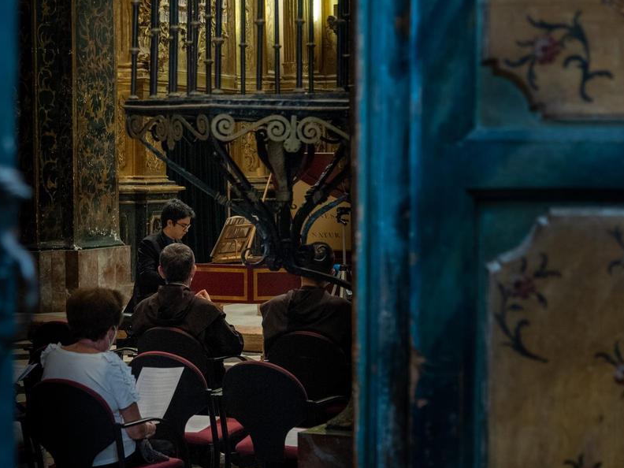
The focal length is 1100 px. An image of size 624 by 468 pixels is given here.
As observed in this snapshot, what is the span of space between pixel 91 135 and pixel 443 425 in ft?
27.1

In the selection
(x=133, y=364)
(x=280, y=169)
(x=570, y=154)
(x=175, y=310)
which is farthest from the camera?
(x=175, y=310)

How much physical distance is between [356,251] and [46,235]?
7.97 meters

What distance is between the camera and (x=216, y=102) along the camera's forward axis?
8.52ft

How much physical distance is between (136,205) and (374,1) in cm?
961

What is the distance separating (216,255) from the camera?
888 cm

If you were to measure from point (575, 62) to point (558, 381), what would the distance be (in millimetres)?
459

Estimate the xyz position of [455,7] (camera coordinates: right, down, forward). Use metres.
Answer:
(0.20, -0.32, 1.59)

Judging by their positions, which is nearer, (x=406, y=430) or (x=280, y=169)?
(x=406, y=430)

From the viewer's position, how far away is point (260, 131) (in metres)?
2.66

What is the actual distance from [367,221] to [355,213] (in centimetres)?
11

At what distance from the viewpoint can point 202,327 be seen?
5.00m

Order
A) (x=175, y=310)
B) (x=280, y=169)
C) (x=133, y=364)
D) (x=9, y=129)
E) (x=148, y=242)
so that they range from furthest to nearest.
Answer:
(x=148, y=242) → (x=175, y=310) → (x=133, y=364) → (x=280, y=169) → (x=9, y=129)

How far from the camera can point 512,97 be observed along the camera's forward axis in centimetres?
160

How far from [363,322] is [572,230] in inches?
13.2

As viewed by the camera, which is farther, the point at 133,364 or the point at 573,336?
the point at 133,364

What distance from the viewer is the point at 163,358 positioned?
406 cm

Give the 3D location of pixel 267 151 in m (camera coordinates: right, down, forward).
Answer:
(-0.11, -0.20, 2.68)

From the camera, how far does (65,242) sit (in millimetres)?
9359

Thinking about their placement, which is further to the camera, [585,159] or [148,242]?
[148,242]

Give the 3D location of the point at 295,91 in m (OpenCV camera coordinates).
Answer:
(-0.04, -0.37, 2.88)

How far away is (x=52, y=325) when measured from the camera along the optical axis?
4355mm

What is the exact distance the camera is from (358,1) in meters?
1.68
